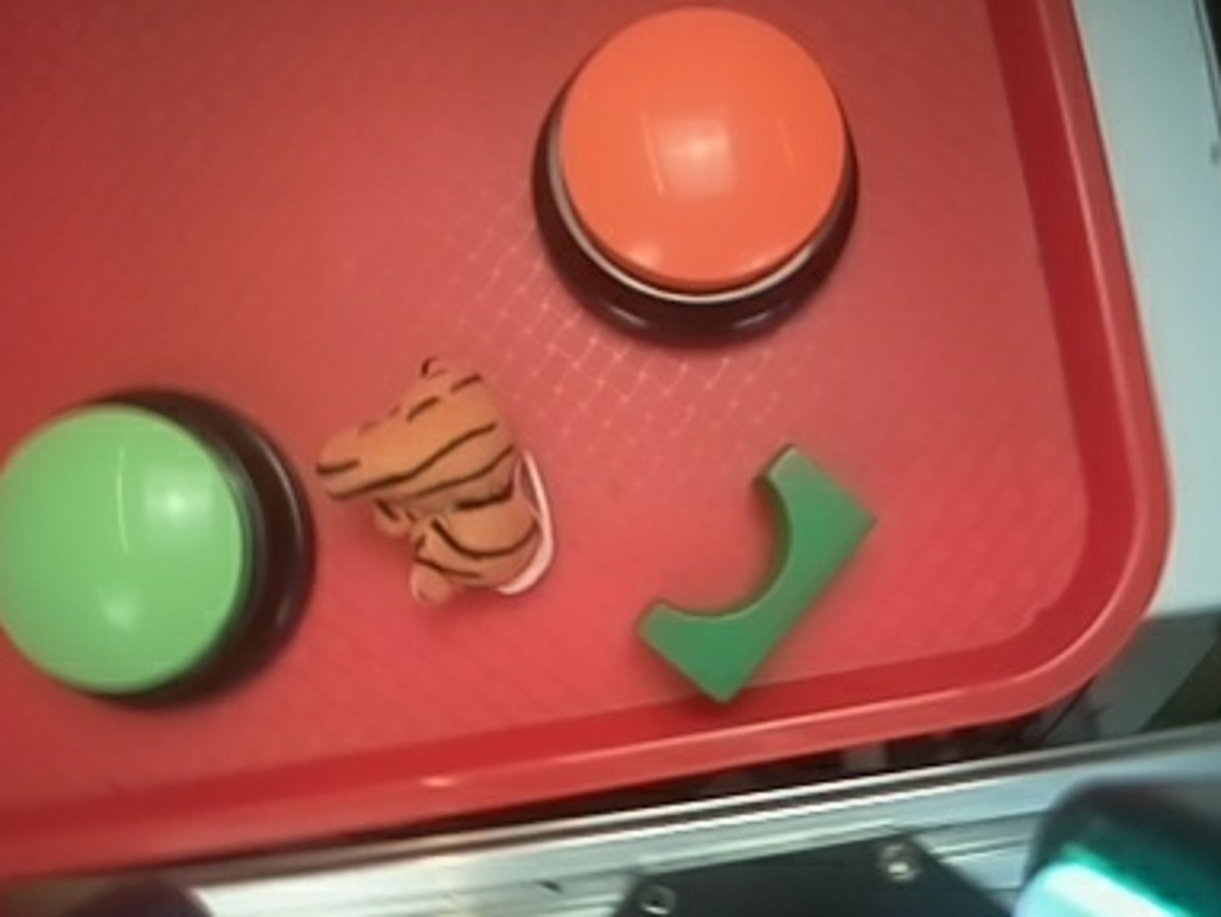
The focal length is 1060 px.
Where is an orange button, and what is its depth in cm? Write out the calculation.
Pixel: (701, 135)
Endpoints: (663, 13), (740, 290)
Size in pixels = sqrt((740 - 663)^2 + (290 - 13)^2) = 288 px
Actual size: about 6.9 cm
Depth = focal length * actual size / size in pixels = 1060 * 6.9 / 288 = 25.4 cm
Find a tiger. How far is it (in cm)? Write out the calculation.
Pixel: (445, 477)
Endpoints: (386, 413), (529, 586)
Size in pixels = sqrt((529 - 386)^2 + (586 - 413)^2) = 224 px
Actual size: about 5.9 cm
Depth = focal length * actual size / size in pixels = 1060 * 5.9 / 224 = 27.9 cm
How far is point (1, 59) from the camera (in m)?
0.30
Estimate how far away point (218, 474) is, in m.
0.26
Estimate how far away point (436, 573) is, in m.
0.27
